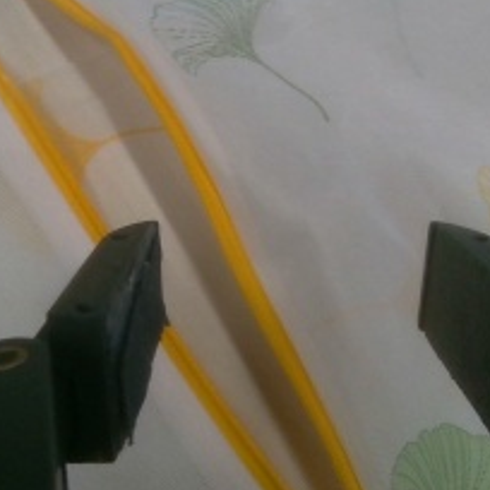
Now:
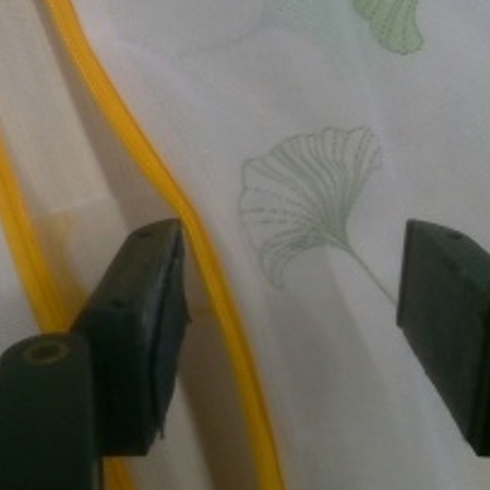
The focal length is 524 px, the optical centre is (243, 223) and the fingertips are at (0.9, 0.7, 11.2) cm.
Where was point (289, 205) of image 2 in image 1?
[196, 25]
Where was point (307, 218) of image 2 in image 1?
[213, 34]
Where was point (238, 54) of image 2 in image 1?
out of view
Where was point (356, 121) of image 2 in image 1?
out of view
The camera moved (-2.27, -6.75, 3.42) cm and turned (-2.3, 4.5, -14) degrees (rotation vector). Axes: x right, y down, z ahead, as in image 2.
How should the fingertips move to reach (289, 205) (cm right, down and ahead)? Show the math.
Match in image 1: (196, 25)
Lens distortion: small
Corrected for the turn = (196, 25) rotated by (2.3, -4.5, 14) degrees = (207, -11)
Disparity in y = -11 - 205 = -216 px
Pixels from centre = -11 - 223 = -234 px
Depth = (focal length × move down - pixels from centre × move ahead) / disparity = (524 × (-6.75) - (-234) × 3.42) / (-216) = (-3537 - (-800.28)) / (-216) = -2736.72 / (-216) = 12.7 cm
Right of the camera = (x - centre x) × depth / focal length = (289 - 243) × 12.7 / 524 = 1.1 cm
Down from the camera = (y - centre y) × depth / focal length = (205 - 223) × 12.7 / 524 = -0.4 cm
Offset = (right, down, depth) - fingertips = (1.1, -0.4, 12.7) - (0.9, 0.7, 11.2) = (0.2, -1.1, 1.5) cm
Would the fingertips close on that exact spot? no
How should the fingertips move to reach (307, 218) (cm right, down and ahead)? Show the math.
Match in image 1: (213, 34)
Lens distortion: small
Corrected for the turn = (213, 34) rotated by (2.3, -4.5, 14) degrees = (221, 2)
Disparity in y = 2 - 218 = -216 px
Pixels from centre = 2 - 223 = -221 px
Depth = (focal length × move down - pixels from centre × move ahead) / disparity = (524 × (-6.75) - (-221) × 3.42) / (-216) = (-3537 - (-755.82)) / (-216) = -2781.18 / (-216) = 12.9 cm
Right of the camera = (x - centre x) × depth / focal length = (307 - 243) × 12.9 / 524 = 1.6 cm
Down from the camera = (y - centre y) × depth / focal length = (218 - 223) × 12.9 / 524 = -0.1 cm
Offset = (right, down, depth) - fingertips = (1.6, -0.1, 12.9) - (0.9, 0.7, 11.2) = (0.7, -0.8, 1.7) cm
Would the fingertips close on that exact spot? no
